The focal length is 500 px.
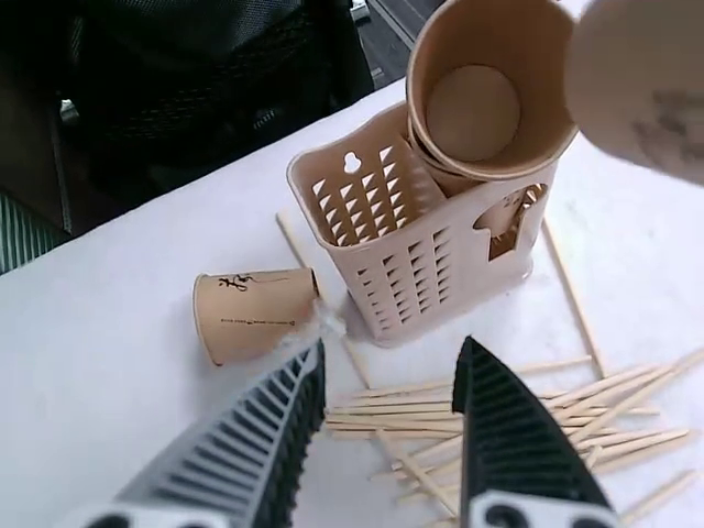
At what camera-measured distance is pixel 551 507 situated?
79 mm

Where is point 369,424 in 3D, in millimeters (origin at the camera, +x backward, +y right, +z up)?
(-343, 20, -113)

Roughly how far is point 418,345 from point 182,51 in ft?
1.634

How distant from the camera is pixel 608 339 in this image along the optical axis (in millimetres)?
344

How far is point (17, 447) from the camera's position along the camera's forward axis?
38.5 centimetres

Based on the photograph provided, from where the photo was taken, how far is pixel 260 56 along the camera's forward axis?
0.687m

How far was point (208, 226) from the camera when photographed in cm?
43.4

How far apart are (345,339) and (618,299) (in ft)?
0.639

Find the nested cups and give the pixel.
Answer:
(488,99)

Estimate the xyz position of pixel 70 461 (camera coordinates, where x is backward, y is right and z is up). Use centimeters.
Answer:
(-37.4, -20.1, -15.1)

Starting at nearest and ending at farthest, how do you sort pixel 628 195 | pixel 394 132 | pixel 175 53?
pixel 394 132
pixel 628 195
pixel 175 53

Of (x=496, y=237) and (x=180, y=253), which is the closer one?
(x=496, y=237)

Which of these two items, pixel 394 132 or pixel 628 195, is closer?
pixel 394 132

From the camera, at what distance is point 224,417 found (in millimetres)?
102

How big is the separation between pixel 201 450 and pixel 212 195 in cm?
37.4

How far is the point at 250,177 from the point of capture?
1.469 feet

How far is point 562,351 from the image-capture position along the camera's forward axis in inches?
13.60

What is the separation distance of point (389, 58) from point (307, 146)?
3.745 feet
